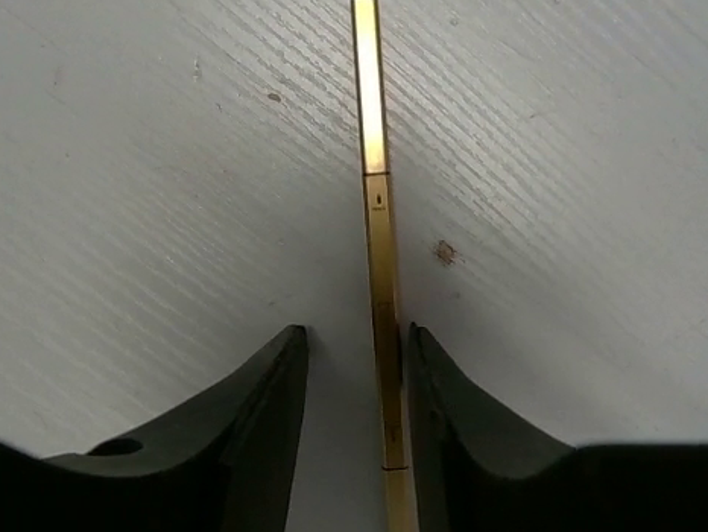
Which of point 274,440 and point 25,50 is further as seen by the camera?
point 25,50

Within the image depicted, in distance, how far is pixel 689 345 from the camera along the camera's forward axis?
145 mm

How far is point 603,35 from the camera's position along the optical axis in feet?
0.45

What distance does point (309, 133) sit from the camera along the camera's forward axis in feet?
0.47

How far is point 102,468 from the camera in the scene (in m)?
0.06

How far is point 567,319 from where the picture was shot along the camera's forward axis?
146mm

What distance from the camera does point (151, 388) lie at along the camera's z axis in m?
0.15

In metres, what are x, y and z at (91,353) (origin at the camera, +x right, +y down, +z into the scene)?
(-0.066, 0.022, 0.154)

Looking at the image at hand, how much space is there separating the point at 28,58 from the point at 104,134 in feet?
0.08

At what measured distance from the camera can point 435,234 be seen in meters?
0.14

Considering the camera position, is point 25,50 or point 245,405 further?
point 25,50

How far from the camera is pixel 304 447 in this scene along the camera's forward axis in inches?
6.09

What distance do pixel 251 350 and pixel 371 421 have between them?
0.04 m

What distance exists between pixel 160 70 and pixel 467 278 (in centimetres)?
8.8

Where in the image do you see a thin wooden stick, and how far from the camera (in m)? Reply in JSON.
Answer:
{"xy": [379, 250], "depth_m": 0.145}

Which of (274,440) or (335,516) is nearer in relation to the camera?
(274,440)

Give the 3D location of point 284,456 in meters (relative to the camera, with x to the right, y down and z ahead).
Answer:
(-0.013, 0.037, 0.114)

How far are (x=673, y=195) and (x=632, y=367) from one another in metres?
0.04
